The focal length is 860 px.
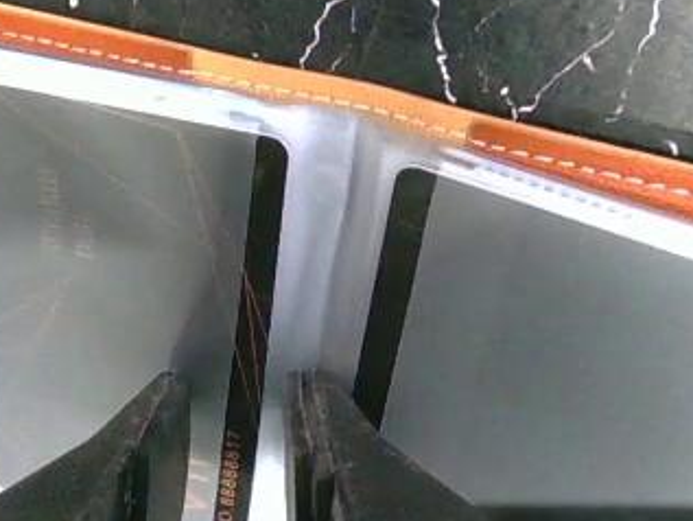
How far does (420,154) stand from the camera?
4.85 inches

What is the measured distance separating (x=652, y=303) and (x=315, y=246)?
0.049 meters

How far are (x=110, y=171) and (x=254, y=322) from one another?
0.109 feet

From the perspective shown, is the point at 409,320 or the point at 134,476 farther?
the point at 409,320

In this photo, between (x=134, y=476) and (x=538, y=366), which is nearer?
(x=134, y=476)

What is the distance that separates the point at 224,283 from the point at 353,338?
0.022 m

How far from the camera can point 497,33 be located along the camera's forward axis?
0.121 meters

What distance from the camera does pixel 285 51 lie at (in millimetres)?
128

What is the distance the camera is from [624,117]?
0.122 m

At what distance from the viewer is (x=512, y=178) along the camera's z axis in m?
0.122

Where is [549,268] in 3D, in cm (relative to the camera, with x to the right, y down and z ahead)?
(2.9, 0.1, 12.5)

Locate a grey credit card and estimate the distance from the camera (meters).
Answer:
(90,281), 0.144 meters

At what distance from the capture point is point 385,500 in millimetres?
86

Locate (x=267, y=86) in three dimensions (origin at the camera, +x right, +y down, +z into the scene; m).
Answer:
(-0.012, -0.025, 0.127)

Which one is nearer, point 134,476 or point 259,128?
point 134,476

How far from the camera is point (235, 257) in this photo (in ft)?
0.444

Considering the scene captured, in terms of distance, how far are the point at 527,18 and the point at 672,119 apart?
24 millimetres

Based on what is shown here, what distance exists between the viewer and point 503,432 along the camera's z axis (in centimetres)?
13.8
